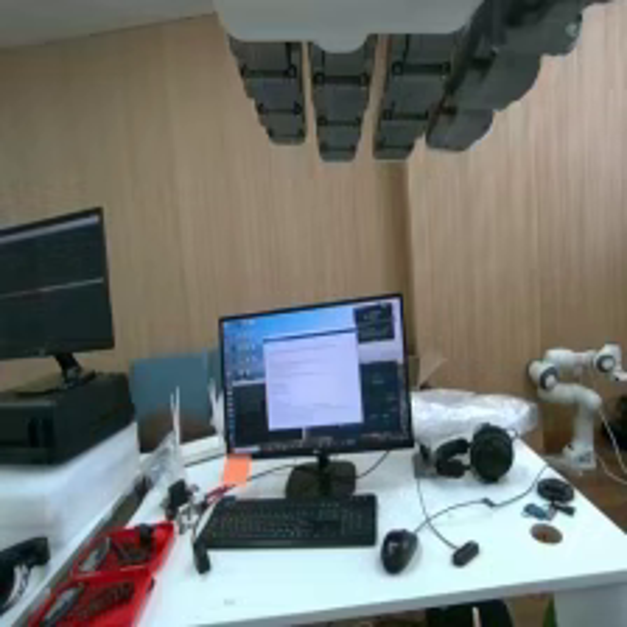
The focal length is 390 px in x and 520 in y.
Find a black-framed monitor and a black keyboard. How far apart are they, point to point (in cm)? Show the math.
Black-framed monitor: at (326, 379), depth ≈ 109.0 cm
Black keyboard: at (233, 524), depth ≈ 96.7 cm
Gap in the image plane ≈ 35.3 cm
Depth gap = 109.0 − 96.7 = 12.3 cm
Distance = √(gap in the image plane² + depth gap²) = √(35.3² + 12.3²) = 37.4 cm
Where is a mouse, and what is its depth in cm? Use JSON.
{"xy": [398, 547], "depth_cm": 79.8}
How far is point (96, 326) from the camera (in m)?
1.149
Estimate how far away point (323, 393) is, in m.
1.089
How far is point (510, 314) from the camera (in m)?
2.514
